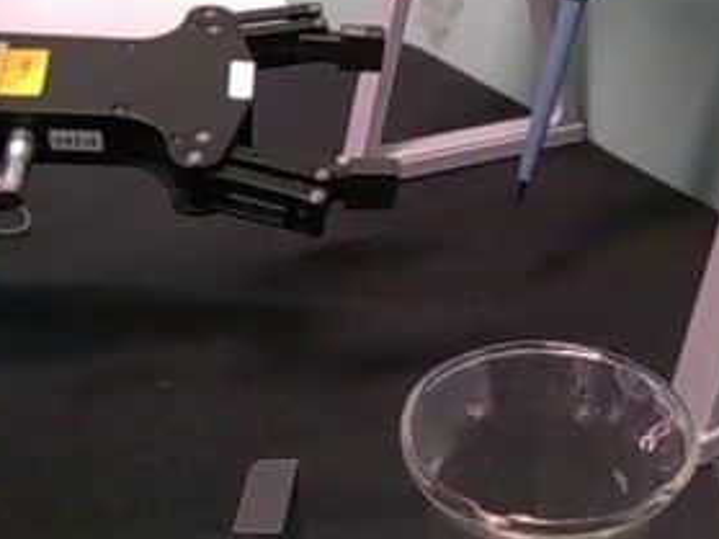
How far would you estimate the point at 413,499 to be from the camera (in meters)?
0.36

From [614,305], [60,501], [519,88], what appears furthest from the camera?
[519,88]

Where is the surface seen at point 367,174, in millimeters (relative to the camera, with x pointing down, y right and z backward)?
(-32, 3, -341)

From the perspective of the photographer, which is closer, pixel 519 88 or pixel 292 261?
pixel 292 261

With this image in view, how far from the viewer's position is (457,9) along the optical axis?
0.77m

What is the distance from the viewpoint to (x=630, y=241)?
521 millimetres

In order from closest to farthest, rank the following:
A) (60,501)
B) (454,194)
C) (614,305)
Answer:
(60,501) < (614,305) < (454,194)

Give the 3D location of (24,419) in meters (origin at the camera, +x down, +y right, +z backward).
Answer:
(0.056, -0.126, -0.406)

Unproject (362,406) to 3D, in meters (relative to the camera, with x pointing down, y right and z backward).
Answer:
(0.052, 0.002, -0.404)

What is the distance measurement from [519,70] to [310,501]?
0.43 m

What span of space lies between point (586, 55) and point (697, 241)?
168 mm

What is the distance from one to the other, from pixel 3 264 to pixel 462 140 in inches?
10.53

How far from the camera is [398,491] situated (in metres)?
0.36

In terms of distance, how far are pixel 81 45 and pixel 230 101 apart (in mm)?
60

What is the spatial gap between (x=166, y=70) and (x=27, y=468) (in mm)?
150

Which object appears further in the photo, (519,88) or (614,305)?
(519,88)

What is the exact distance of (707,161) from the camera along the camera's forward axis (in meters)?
0.55

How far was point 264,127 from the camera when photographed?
2.251 feet

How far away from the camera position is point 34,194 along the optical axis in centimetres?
59.2

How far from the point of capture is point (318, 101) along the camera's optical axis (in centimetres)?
72.7

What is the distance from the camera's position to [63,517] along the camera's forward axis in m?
0.36

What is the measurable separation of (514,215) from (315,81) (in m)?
0.27
